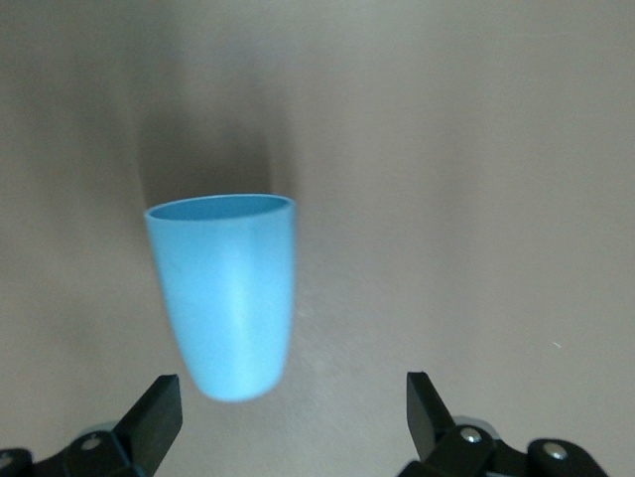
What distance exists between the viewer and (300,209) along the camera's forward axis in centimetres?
25.0

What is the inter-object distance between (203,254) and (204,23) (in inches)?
5.58

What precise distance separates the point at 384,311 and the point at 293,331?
0.220 ft

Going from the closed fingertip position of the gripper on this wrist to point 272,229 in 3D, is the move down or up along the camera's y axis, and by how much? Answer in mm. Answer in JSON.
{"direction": "up", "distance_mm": 65}

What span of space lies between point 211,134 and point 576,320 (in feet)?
1.053

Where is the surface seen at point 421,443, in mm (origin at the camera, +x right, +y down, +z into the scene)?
(34, 68, 127)

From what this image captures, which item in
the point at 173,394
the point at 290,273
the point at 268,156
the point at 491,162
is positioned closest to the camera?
the point at 173,394

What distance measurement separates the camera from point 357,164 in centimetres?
25.3

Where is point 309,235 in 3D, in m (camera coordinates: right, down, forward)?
(-0.007, -0.003, 0.254)

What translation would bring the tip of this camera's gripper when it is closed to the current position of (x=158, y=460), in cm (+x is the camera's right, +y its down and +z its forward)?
(-4.4, 1.5, -3.5)

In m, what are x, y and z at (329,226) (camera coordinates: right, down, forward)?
(0.007, -0.009, 0.256)

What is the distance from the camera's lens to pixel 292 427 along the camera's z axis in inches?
11.09

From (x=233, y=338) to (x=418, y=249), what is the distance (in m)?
0.149

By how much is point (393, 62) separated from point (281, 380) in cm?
22.7

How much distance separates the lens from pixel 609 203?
0.297 m

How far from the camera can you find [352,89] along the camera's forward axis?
0.244m

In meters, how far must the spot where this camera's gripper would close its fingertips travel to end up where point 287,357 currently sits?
0.104

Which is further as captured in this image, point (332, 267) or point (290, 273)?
point (332, 267)

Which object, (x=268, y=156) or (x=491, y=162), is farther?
(x=491, y=162)

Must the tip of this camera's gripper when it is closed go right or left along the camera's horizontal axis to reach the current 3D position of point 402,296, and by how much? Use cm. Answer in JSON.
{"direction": "right", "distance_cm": 7.0}

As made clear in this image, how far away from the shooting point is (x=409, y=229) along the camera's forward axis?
269 millimetres

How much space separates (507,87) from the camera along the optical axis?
262 mm

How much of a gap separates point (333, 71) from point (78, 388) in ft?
0.841

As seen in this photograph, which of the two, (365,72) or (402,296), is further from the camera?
(402,296)

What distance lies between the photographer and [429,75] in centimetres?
25.1

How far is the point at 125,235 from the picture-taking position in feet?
0.768

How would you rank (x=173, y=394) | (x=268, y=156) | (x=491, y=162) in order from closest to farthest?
(x=173, y=394) < (x=268, y=156) < (x=491, y=162)
